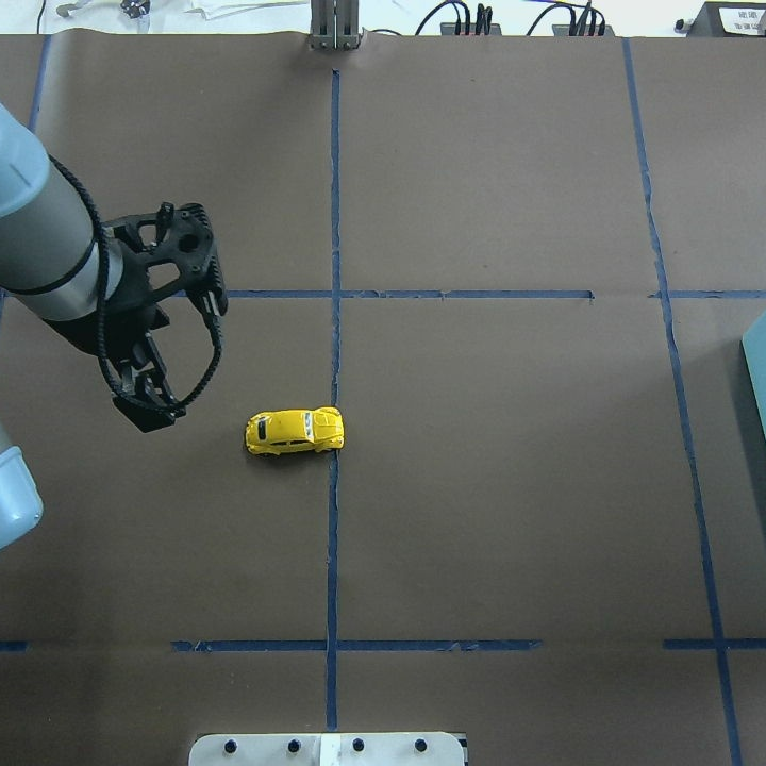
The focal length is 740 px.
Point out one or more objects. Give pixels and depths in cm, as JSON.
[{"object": "aluminium frame post", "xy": [334, 25], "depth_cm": 99.0}]
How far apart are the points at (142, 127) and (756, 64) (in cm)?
84.4
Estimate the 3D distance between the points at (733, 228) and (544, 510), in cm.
44.6
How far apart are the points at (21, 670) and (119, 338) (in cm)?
40.8
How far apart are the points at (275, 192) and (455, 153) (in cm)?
24.2
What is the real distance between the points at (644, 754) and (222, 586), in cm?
44.8
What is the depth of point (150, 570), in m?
0.784
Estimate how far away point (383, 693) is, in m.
0.741
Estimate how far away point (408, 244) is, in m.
0.928
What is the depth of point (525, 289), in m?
0.899
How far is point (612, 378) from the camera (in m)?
0.863
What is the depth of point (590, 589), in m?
0.779
